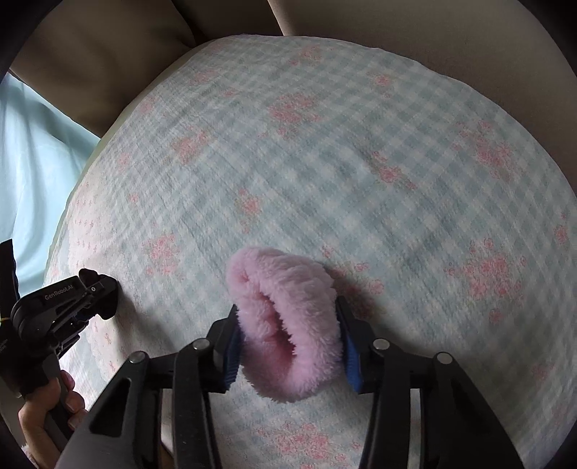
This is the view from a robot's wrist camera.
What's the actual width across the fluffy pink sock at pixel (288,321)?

4.4 cm.

